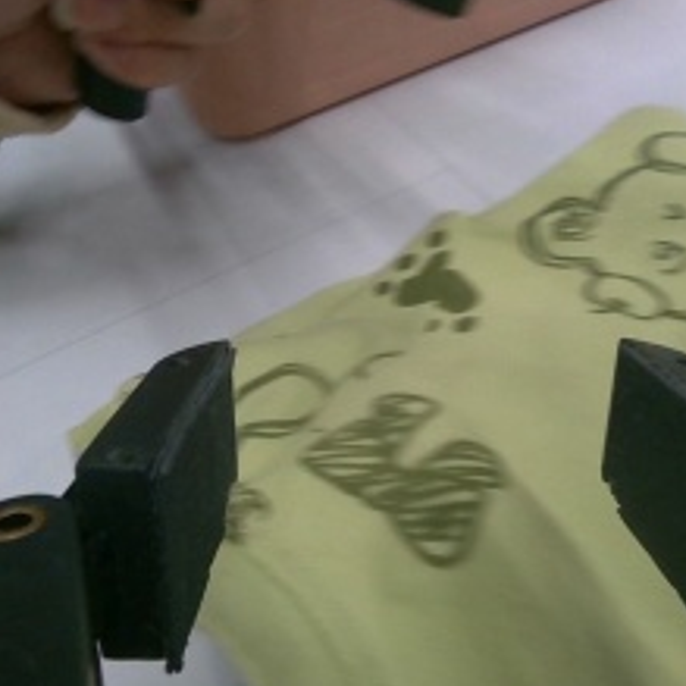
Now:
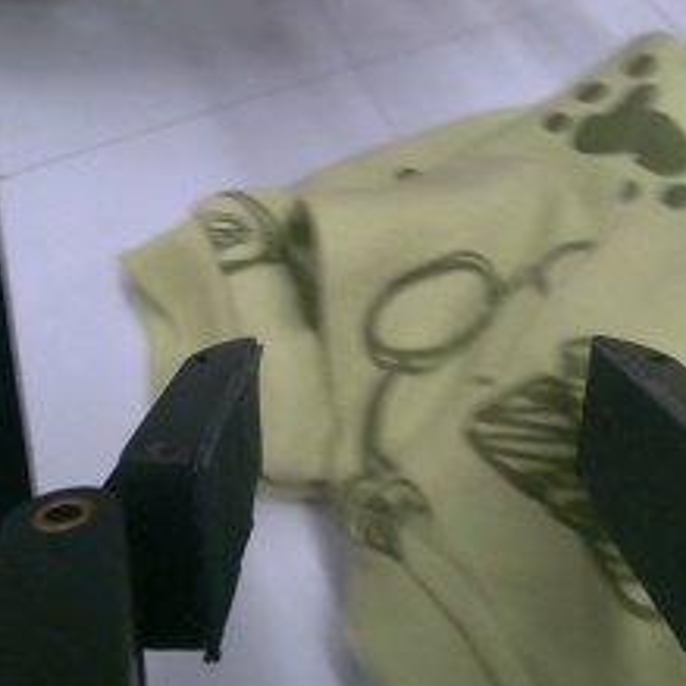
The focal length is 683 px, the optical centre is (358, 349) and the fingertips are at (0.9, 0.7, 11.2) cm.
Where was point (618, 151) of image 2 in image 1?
[425, 301]
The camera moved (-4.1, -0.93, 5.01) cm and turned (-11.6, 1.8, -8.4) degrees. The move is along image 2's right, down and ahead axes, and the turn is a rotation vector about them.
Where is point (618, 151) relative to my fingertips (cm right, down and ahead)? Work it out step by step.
Match in image 1: (425, 301)
Lens distortion: small
Corrected for the turn = (425, 301) rotated by (11.6, -1.8, 8.4) degrees = (422, 168)
Shift in x = 422 - 618 = -196 px
Pixels from centre = 422 - 358 = 64 px
Depth = (focal length × move right - pixels from centre × move ahead) / shift = (683 × (-4.1) - 64 × 5.01) / (-196) = (-2800.3 - 320.64) / (-196) = -3120.94 / (-196) = 15.9 cm
Right of the camera = (x - centre x) × depth / focal length = (618 - 358) × 15.9 / 683 = 6.1 cm
Down from the camera = (y - centre y) × depth / focal length = (151 - 349) × 15.9 / 683 = -4.6 cm
Offset = (right, down, depth) - fingertips = (6.1, -4.6, 15.9) - (0.9, 0.7, 11.2) = (5.2, -5.3, 4.7) cm
Between the fingers? no
